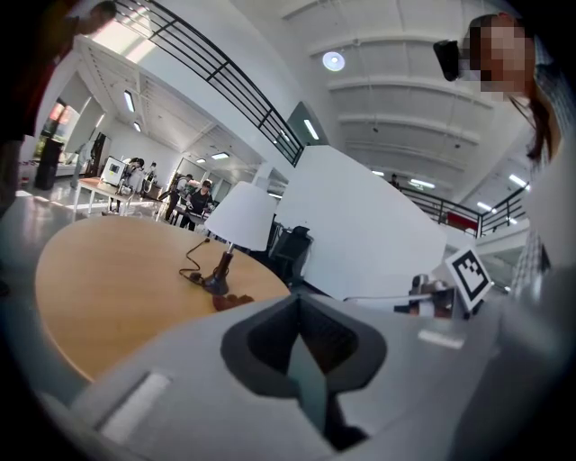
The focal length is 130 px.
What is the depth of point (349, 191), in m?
2.66
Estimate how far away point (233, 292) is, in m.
0.44
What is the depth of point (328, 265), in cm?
251.4
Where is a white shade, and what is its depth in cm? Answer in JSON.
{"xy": [243, 218], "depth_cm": 34.7}
